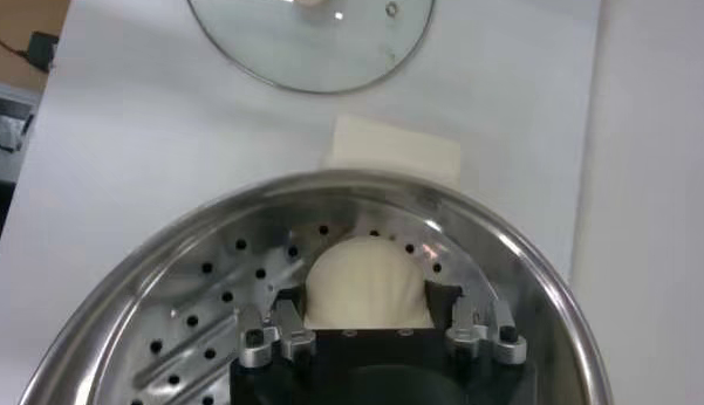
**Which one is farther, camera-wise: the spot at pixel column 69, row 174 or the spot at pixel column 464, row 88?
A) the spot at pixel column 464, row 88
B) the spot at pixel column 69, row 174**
A

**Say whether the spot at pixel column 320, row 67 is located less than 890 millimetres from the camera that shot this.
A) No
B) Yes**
B

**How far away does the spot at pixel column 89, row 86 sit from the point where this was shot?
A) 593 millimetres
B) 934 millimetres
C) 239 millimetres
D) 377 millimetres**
D

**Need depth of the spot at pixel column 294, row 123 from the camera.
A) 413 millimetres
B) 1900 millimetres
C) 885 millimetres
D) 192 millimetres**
A

